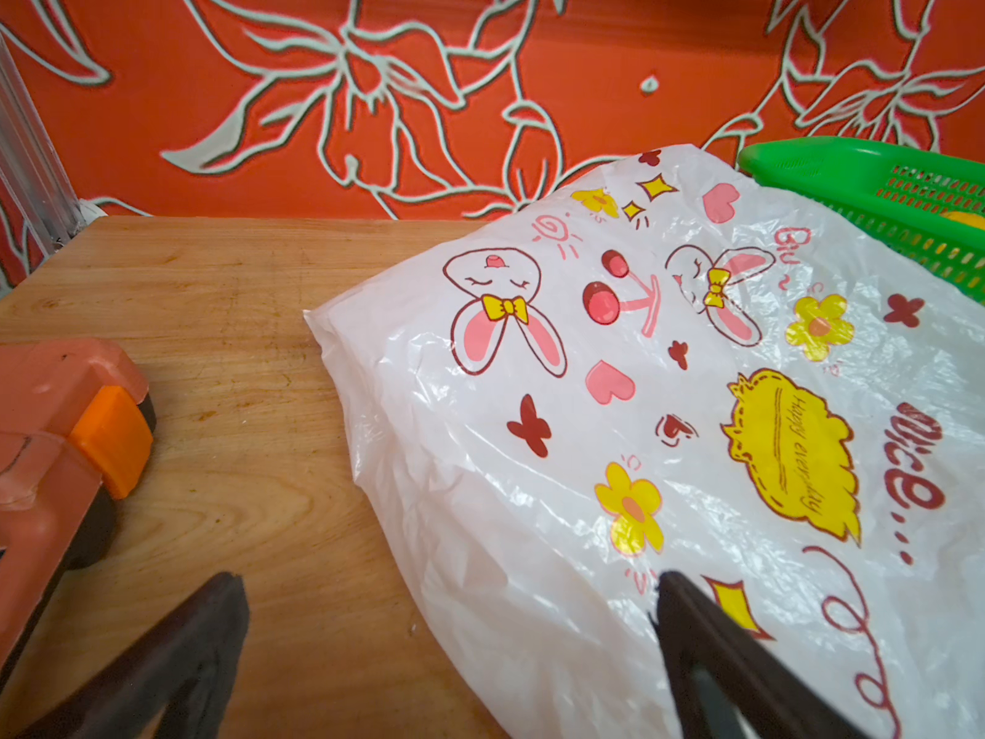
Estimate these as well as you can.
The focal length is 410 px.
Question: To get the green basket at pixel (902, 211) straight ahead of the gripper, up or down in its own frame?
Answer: Up.

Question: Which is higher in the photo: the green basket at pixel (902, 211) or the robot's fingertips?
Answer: The green basket at pixel (902, 211).

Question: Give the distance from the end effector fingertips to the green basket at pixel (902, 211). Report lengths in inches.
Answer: About 16.3 inches.

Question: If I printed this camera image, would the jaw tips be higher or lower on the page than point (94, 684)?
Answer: Higher.

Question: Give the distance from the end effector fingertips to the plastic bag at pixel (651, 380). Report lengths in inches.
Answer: About 6.2 inches.

